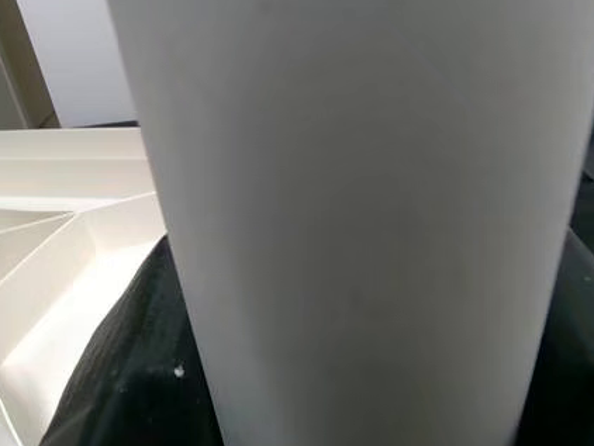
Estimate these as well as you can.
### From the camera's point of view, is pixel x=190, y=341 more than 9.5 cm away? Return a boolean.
false

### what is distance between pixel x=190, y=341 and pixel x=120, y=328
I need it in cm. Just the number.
0.8

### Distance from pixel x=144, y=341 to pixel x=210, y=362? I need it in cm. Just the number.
0.8

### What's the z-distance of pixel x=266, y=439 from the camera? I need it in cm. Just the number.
6.4

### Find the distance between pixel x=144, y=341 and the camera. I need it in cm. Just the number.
6.3

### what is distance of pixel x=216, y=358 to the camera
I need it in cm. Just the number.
6.2

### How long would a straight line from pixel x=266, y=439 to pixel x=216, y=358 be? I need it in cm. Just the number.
1.1

